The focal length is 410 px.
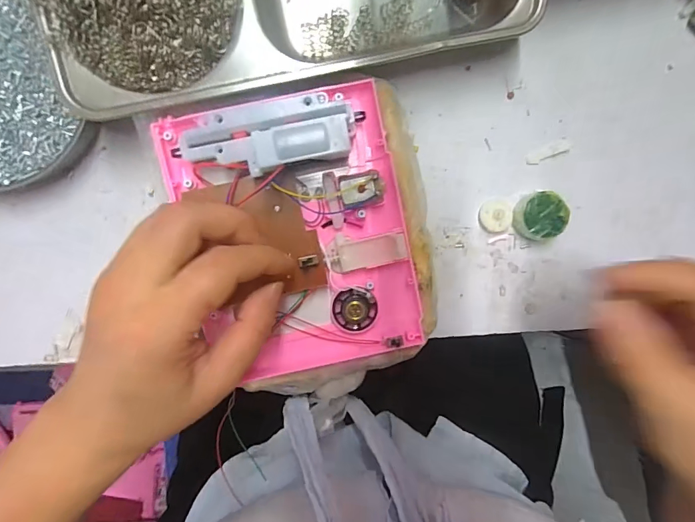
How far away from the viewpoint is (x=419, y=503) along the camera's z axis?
22.6 cm

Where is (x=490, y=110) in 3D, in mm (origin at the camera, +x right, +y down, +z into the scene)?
(99, -105, 284)

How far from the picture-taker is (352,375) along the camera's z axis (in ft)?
0.887

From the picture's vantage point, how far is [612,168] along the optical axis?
29.2 centimetres

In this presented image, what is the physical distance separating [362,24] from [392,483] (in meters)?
0.283

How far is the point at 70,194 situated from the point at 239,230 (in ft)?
0.530

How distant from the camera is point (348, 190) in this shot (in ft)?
0.782

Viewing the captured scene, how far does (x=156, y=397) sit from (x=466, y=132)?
0.249 metres

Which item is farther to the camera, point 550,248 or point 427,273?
point 550,248

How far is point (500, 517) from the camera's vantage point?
0.226 meters

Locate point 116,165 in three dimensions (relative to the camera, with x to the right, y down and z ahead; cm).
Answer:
(-15.7, -6.5, 27.8)

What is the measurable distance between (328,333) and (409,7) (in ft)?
0.723

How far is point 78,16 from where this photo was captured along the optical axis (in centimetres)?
22.4

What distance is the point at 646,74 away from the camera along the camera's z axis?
28.5 cm

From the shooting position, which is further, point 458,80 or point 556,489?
point 556,489

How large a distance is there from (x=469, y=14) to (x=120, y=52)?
8.57 inches

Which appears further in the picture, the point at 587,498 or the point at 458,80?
the point at 587,498

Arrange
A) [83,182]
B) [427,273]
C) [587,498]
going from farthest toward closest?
[587,498]
[83,182]
[427,273]

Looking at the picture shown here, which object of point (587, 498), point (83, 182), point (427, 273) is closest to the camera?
point (427, 273)

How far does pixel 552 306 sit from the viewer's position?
29.5cm

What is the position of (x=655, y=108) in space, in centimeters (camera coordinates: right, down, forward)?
(21.7, -10.8, 28.7)

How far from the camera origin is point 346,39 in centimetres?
26.6

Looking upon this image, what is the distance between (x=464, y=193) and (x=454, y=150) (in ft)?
0.102
